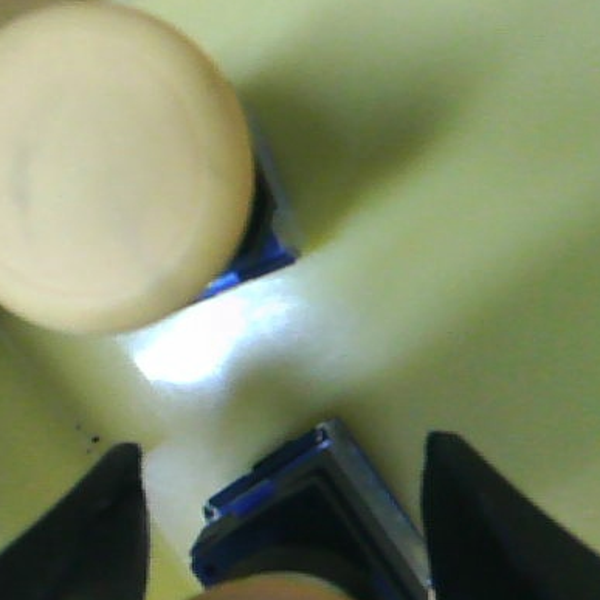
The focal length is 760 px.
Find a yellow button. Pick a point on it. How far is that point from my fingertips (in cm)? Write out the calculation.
Where the fingertips would meet: at (300, 498), depth ~ 11.7 cm
Yellow button: at (93, 166), depth ~ 8.9 cm
Forward = object depth - fingertip depth = 8.9 - 11.7 = -2.8 cm
Right of the fingertips ~ -2.5 cm
Down from the fingertips ~ -4.6 cm
Straight-line distance = sqrt(forward**2 + right**2 + down**2) = sqrt((-2.8)**2 + (-2.5)**2 + (-4.6)**2) = 5.9 cm
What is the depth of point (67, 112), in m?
0.089
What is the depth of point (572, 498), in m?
0.158
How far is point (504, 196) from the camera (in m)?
0.157
